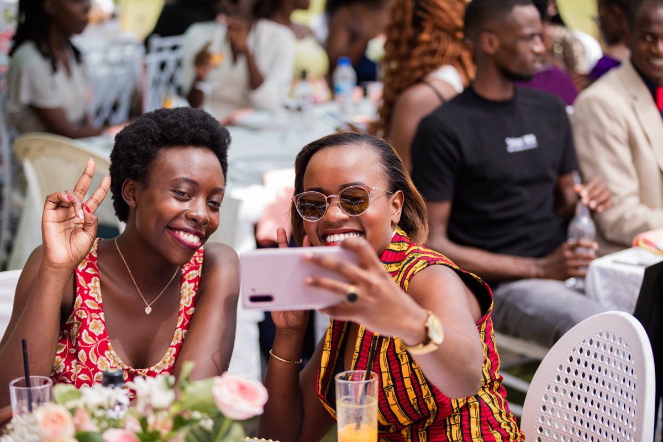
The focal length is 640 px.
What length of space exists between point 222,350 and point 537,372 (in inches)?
34.8

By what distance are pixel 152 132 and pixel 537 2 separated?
2.74 meters

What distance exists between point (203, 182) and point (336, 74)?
485 cm

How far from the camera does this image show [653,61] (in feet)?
11.2

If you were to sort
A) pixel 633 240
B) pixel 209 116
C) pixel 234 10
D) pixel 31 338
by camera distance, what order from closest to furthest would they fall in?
pixel 31 338 < pixel 209 116 < pixel 633 240 < pixel 234 10

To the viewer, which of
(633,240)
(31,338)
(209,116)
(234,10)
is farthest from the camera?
(234,10)

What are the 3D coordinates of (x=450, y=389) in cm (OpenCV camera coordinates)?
(24, 33, 127)

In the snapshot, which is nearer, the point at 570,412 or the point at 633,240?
the point at 570,412

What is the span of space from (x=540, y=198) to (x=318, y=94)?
123 inches

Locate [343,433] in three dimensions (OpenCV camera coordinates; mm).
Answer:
(21, 374, 1121)

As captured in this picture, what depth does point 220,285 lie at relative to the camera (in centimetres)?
179

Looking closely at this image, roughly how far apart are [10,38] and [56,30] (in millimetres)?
478

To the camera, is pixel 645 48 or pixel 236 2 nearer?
pixel 645 48

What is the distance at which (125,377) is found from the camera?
5.52 feet

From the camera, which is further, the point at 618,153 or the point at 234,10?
the point at 234,10

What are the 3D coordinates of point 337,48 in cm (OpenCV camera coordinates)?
(8, -205, 759)

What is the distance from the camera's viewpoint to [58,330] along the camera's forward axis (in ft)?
5.15

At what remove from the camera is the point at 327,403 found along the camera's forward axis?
162cm

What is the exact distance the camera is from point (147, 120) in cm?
178

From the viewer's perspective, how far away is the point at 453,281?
1477mm

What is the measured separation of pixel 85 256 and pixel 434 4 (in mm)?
2837

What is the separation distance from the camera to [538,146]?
3195 millimetres

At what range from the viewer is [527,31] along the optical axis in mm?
3100
